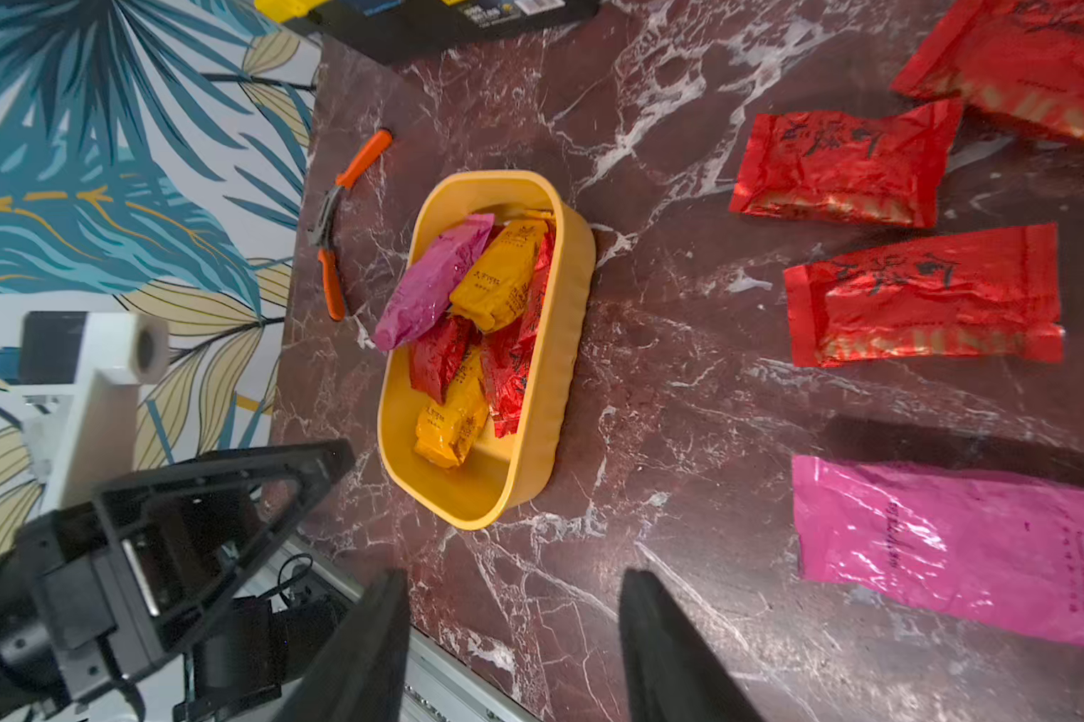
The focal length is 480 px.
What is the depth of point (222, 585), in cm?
18.7
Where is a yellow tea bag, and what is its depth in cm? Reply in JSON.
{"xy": [449, 426], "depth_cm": 39.4}
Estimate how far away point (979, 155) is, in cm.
23.4
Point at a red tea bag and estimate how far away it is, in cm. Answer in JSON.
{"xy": [957, 296], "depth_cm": 21.4}
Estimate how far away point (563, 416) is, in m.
0.365
